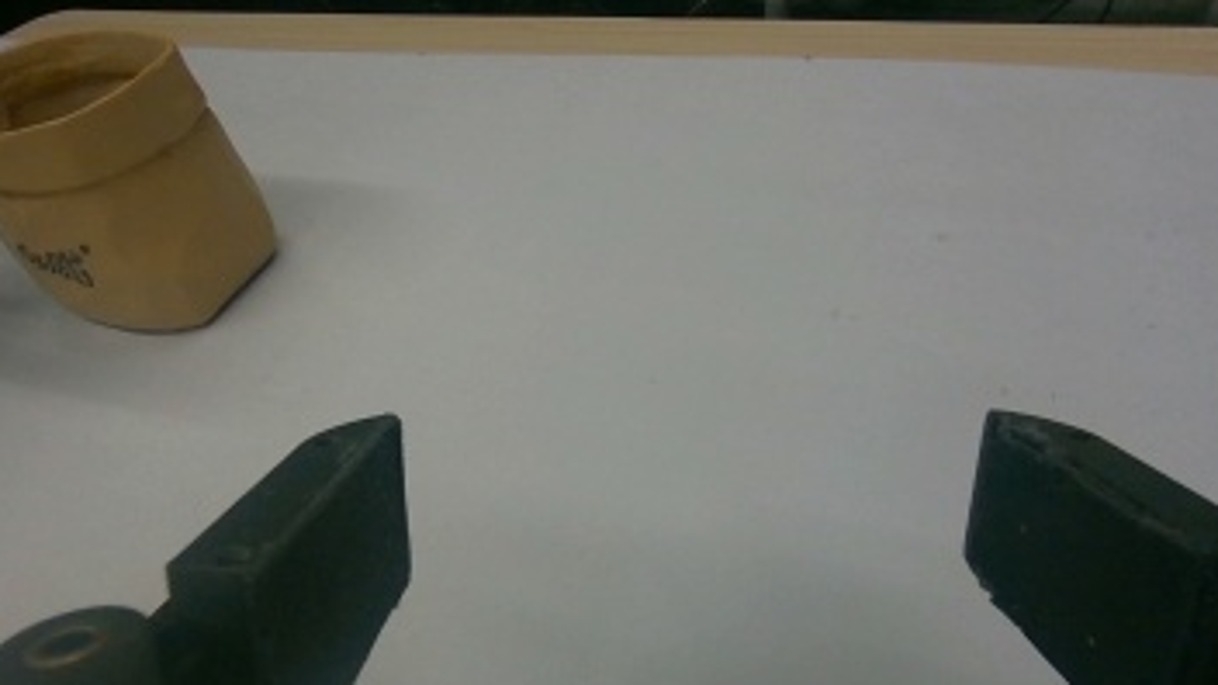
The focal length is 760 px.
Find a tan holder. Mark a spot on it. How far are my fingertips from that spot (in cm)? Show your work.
Where the fingertips would meet: pixel (677, 454), depth ≈ 11.2 cm
Tan holder: pixel (108, 178), depth ≈ 21.8 cm
Forward = object depth - fingertip depth = 21.8 - 11.2 = 10.6 cm
Right of the fingertips ≈ -15.8 cm
Down from the fingertips ≈ -7.4 cm
Total distance = √(forward² + right² + down²) = √(10.6² + (-15.8)² + (-7.4)²) = 20.4 cm
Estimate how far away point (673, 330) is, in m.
0.23
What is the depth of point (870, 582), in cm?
16.9
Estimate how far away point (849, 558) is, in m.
0.17
